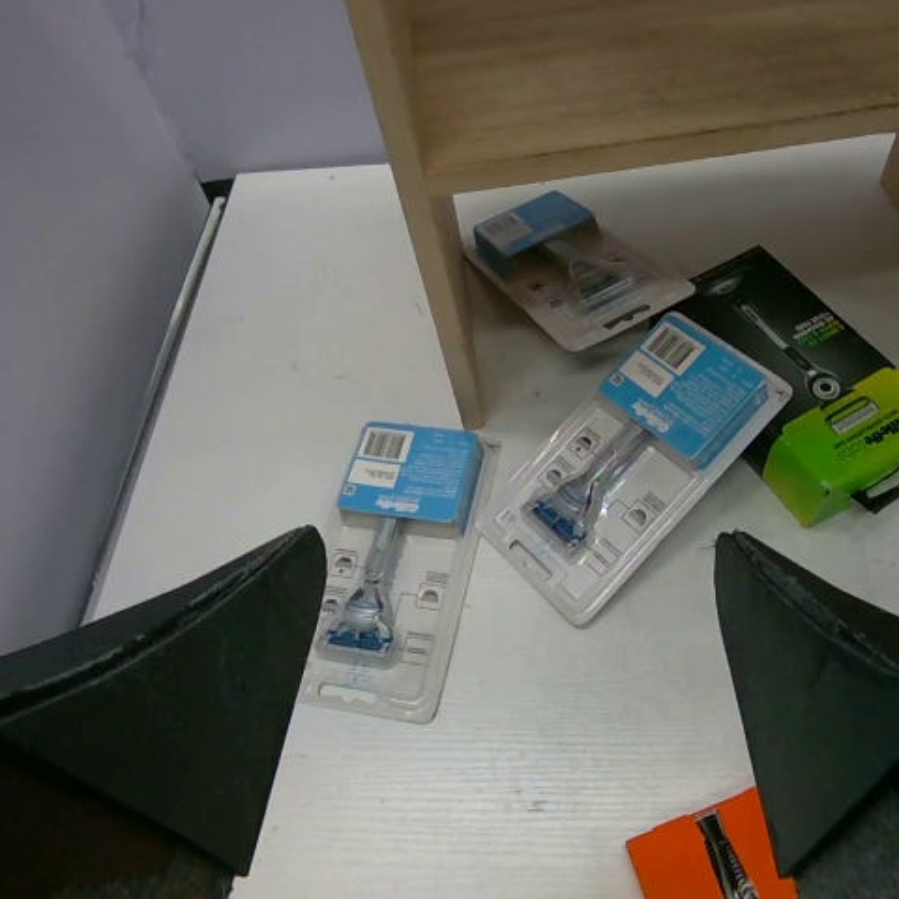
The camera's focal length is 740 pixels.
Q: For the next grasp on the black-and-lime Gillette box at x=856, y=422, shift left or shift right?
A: Right
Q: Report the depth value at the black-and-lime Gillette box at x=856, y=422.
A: 44.8 cm
